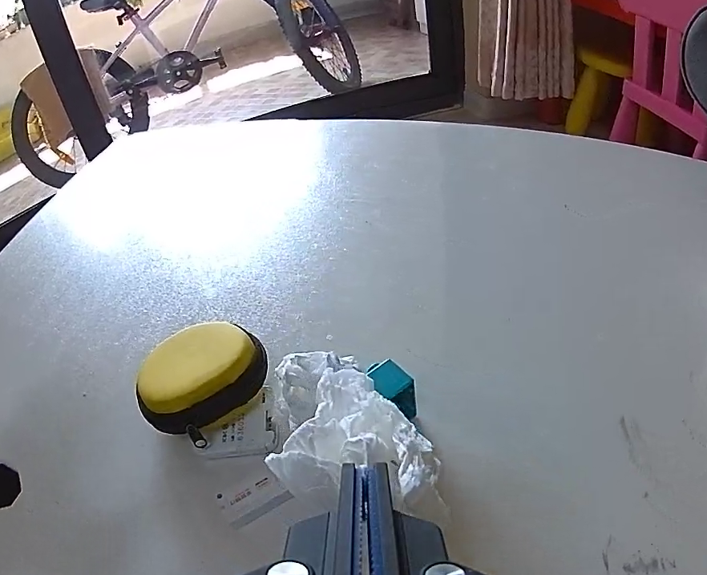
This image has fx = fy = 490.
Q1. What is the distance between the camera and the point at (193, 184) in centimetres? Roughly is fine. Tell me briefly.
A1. Its depth is about 48 cm.

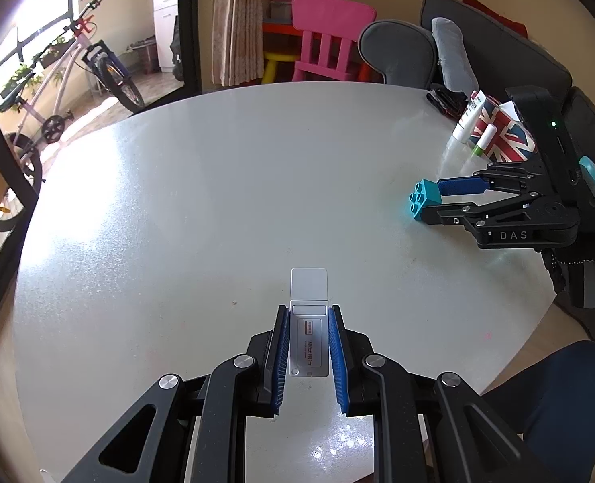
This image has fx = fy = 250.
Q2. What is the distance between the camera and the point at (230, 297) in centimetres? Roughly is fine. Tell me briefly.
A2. Its depth is about 18 cm.

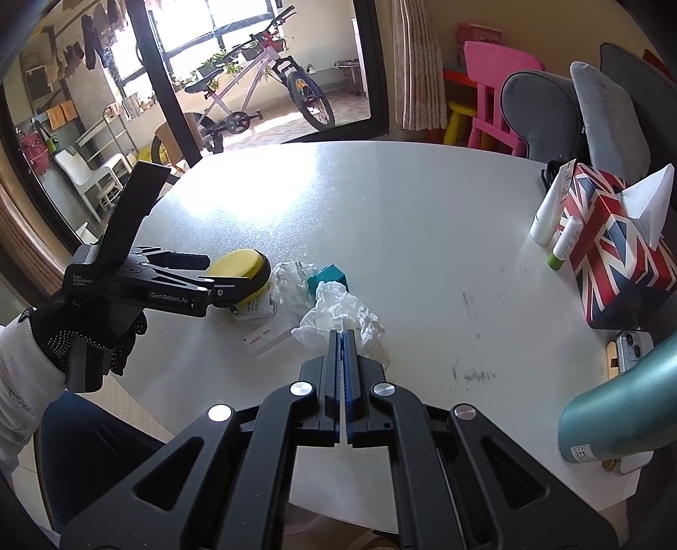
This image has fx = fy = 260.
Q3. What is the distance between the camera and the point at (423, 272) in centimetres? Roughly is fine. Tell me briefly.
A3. Its depth is about 25 cm.

